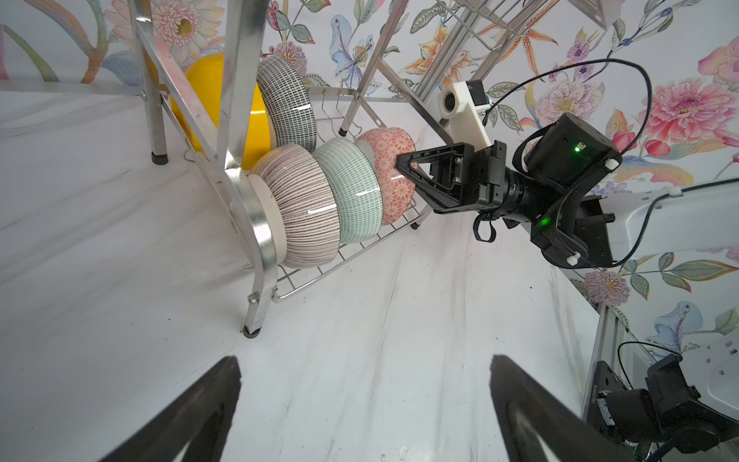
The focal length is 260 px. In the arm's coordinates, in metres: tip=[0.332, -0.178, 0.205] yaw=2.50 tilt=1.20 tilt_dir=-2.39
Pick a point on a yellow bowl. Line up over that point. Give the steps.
Yellow bowl: at (256, 124)
Where the gripper would land: (269, 424)
Offset right in the image ≈ -0.080 m
Offset up in the image ≈ 0.204 m
Image right, in the arm's axes = (cos(yaw), sin(yaw)) = (cos(2.50), sin(2.50)) = (-0.801, 0.598)
Image up, in the arm's axes = (-sin(yaw), cos(yaw)) = (-0.598, -0.801)
Move = offset right × image right + offset up × image up = -0.080 × (-0.801, 0.598) + 0.204 × (-0.598, -0.801) = (-0.058, -0.211) m
Target = tip + move = (0.332, -0.178) + (-0.058, -0.211) = (0.274, -0.389) m
Distance to move = √((-0.058)² + (-0.211)²) = 0.219 m
Already lined up (within 0.02 m)? 0.219 ≥ 0.02, so no
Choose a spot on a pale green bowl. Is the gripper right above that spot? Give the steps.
Pale green bowl: at (351, 188)
Where the gripper would land: (269, 424)
Offset right in the image ≈ 0.016 m
Offset up in the image ≈ 0.159 m
Image right, in the arm's axes = (cos(yaw), sin(yaw)) = (cos(2.50), sin(2.50)) = (-0.801, 0.598)
Image up, in the arm's axes = (-sin(yaw), cos(yaw)) = (-0.598, -0.801)
Move = offset right × image right + offset up × image up = 0.016 × (-0.801, 0.598) + 0.159 × (-0.598, -0.801) = (-0.108, -0.118) m
Target = tip + move = (0.332, -0.178) + (-0.108, -0.118) = (0.224, -0.296) m
Distance to move = √((-0.108)² + (-0.118)²) = 0.160 m
Lined up (within 0.02 m)? 0.160 ≥ 0.02, so no
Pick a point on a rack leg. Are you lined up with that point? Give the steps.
Rack leg: at (252, 330)
Where the gripper would land: (269, 424)
Offset right in the image ≈ -0.034 m
Offset up in the image ≈ 0.066 m
Image right, in the arm's axes = (cos(yaw), sin(yaw)) = (cos(2.50), sin(2.50)) = (-0.801, 0.598)
Image up, in the arm's axes = (-sin(yaw), cos(yaw)) = (-0.598, -0.801)
Move = offset right × image right + offset up × image up = -0.034 × (-0.801, 0.598) + 0.066 × (-0.598, -0.801) = (-0.012, -0.073) m
Target = tip + move = (0.332, -0.178) + (-0.012, -0.073) = (0.320, -0.251) m
Distance to move = √((-0.012)² + (-0.073)²) = 0.074 m
Lined up (within 0.02 m)? 0.074 ≥ 0.02, so no
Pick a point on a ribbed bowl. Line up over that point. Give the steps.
Ribbed bowl: at (304, 208)
Where the gripper would land: (269, 424)
Offset right in the image ≈ -0.023 m, after correcting for the viewing angle (in raw pixels, the point is right of the landing spot)
Offset up in the image ≈ 0.118 m
Image right, in the arm's axes = (cos(yaw), sin(yaw)) = (cos(2.50), sin(2.50)) = (-0.801, 0.598)
Image up, in the arm's axes = (-sin(yaw), cos(yaw)) = (-0.598, -0.801)
Move = offset right × image right + offset up × image up = -0.023 × (-0.801, 0.598) + 0.118 × (-0.598, -0.801) = (-0.052, -0.108) m
Target = tip + move = (0.332, -0.178) + (-0.052, -0.108) = (0.280, -0.286) m
Distance to move = √((-0.052)² + (-0.108)²) = 0.120 m
Already lined up (within 0.02 m)? 0.120 ≥ 0.02, so no
